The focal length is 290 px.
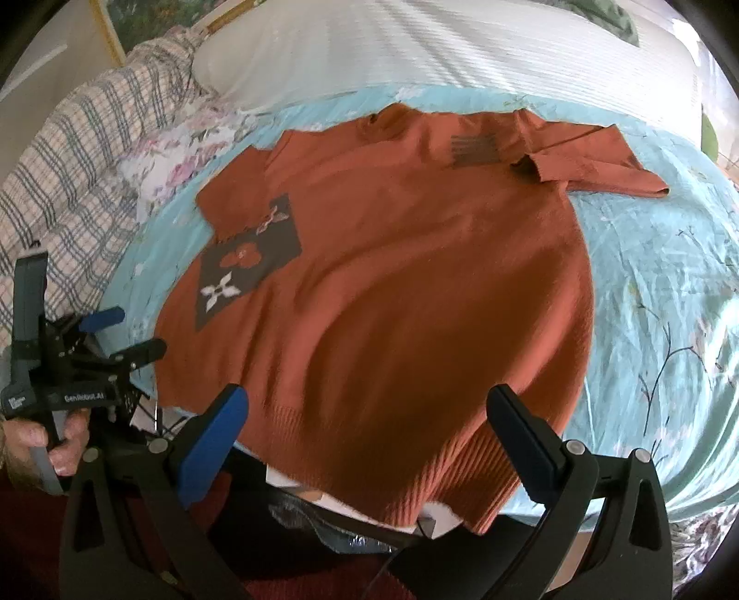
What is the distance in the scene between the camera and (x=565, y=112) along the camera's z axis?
0.346 m

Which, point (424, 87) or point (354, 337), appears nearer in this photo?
point (354, 337)

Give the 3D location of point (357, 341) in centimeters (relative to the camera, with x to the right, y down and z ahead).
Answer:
(-0.7, 3.2, 24.0)

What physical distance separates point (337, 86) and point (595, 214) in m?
0.636

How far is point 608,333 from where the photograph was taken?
0.144 meters

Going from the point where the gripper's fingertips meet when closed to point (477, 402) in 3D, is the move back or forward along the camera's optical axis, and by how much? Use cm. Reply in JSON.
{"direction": "forward", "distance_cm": 4.0}

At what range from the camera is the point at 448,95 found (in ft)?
1.517

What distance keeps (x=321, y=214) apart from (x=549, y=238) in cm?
26.2

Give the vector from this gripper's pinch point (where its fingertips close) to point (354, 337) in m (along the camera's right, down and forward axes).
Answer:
(-0.010, -0.007, 0.114)

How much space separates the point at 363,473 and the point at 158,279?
430 millimetres

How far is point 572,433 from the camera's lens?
12.1 cm

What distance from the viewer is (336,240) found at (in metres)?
0.317

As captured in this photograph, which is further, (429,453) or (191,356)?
(191,356)

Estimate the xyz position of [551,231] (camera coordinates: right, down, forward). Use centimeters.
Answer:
(16.9, -6.6, 21.2)

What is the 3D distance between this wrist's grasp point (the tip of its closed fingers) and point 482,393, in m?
0.090

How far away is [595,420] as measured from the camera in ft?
0.386

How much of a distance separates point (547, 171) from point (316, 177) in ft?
1.013

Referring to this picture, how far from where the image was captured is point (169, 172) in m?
0.558

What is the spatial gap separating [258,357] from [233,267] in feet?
0.453

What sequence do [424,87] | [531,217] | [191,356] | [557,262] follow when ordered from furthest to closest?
[424,87] > [191,356] > [531,217] > [557,262]

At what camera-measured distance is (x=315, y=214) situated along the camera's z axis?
346mm

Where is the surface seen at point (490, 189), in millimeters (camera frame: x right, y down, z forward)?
(143, -132, 284)

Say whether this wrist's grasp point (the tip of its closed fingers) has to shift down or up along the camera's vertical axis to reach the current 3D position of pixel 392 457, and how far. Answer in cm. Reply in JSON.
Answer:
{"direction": "down", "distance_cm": 7.3}

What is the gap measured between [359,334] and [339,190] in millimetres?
217

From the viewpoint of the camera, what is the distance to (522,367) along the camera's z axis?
160 mm

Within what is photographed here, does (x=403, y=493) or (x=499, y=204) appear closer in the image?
(x=403, y=493)

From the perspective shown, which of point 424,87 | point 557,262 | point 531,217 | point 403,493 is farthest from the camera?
point 424,87
